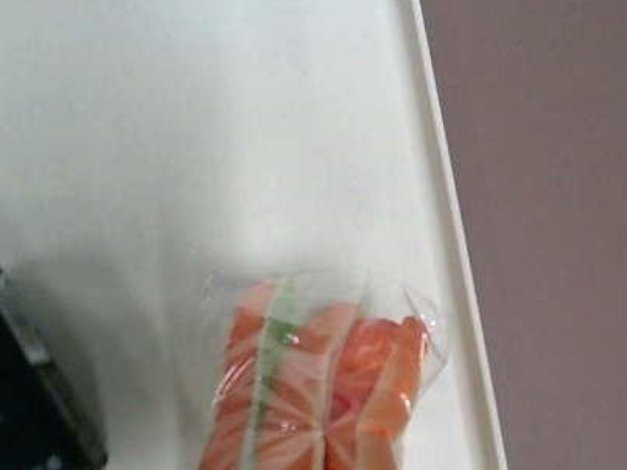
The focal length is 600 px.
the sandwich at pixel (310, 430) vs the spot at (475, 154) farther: spot at (475, 154)
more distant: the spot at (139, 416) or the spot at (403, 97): spot at (403, 97)
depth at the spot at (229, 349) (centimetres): 14
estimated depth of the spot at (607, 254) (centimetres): 24
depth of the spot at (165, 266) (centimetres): 21
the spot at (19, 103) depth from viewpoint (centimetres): 22
